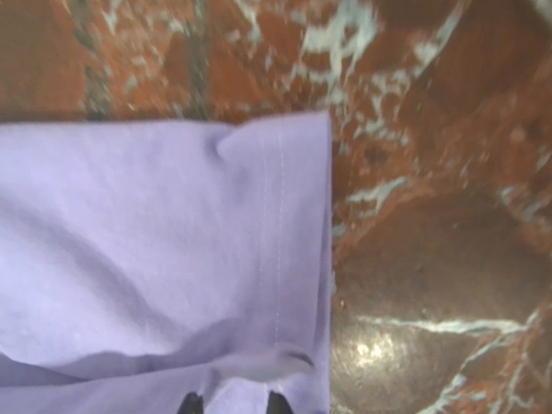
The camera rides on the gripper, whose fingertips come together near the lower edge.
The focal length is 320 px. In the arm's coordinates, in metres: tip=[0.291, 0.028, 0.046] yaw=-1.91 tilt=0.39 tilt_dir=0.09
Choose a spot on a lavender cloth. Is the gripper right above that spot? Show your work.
Lavender cloth: pixel (35, 279)
Spot straight below the gripper: (241, 352)
Gap right in the image ≈ -0.082 m
Gap up in the image ≈ 0.026 m
Image right, in the arm's axes = (cos(yaw), sin(yaw)) = (cos(-1.91), sin(-1.91)) = (-0.333, -0.943)
Image up, in the arm's axes = (-sin(yaw), cos(yaw)) = (0.943, -0.333)
Move = gap right × image right + gap up × image up = -0.082 × (-0.333, -0.943) + 0.026 × (0.943, -0.333) = (0.052, 0.069) m
Goal = tip + move = (0.291, 0.028) + (0.052, 0.069) = (0.343, 0.097) m
Length of the move = √(0.052² + 0.069²) = 0.086 m
Lined up (within 0.02 m)? 0.086 ≥ 0.02, so no
